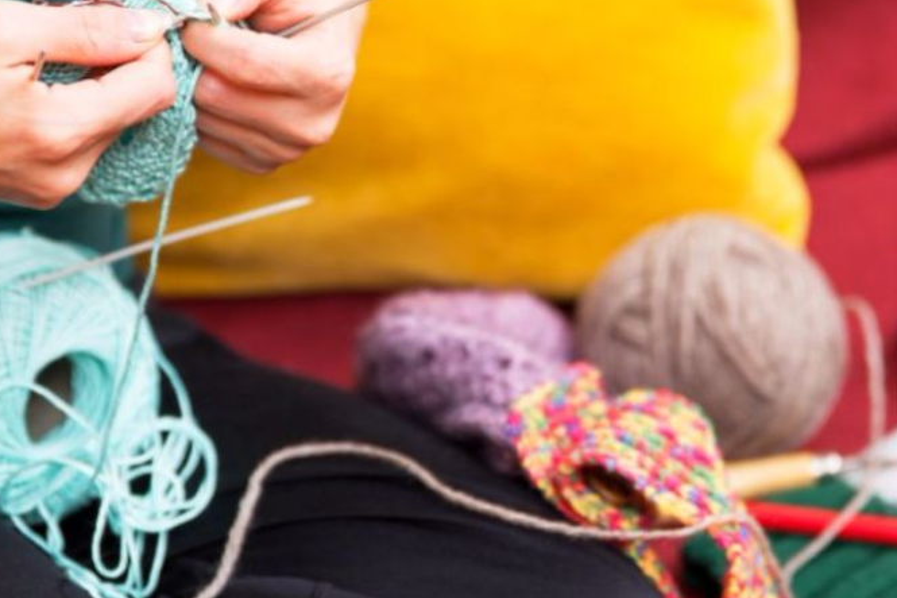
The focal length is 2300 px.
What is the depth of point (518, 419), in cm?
89.3
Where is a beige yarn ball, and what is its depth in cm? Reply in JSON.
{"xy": [719, 330], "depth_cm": 100.9}
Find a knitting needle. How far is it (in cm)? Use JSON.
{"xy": [892, 532], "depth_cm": 97.5}
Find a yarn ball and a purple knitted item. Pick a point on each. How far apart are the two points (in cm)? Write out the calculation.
Yarn ball: pixel (0, 370), depth: about 81.9 cm
Purple knitted item: pixel (463, 359), depth: about 93.9 cm
Difference across the image: about 16.1 cm
Depth difference = 93.9 - 81.9 = 12.0 cm
Total distance = sqrt(difference across the image^2 + depth difference^2) = sqrt(16.1^2 + 12.0^2) = 20.1 cm
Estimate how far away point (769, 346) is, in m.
1.01
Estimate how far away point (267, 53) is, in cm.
77.9
